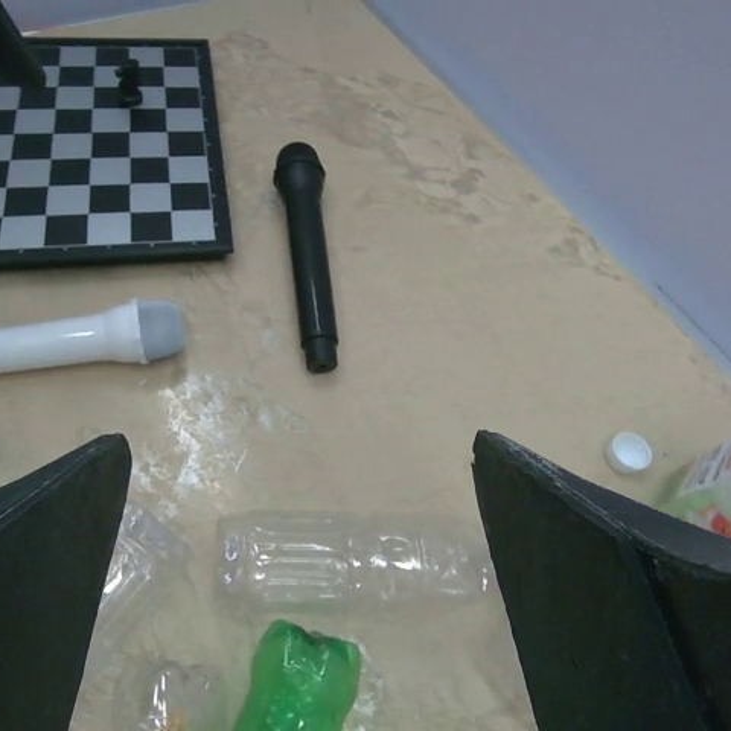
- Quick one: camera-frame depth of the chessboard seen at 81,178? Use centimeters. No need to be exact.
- 54 cm
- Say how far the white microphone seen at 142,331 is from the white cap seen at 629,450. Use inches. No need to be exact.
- 15 in
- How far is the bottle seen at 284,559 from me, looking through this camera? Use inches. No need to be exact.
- 16 in
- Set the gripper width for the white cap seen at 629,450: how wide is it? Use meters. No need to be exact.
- 0.04 m
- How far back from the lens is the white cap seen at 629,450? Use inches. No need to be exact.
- 18 in
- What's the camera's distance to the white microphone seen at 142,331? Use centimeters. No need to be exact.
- 44 cm
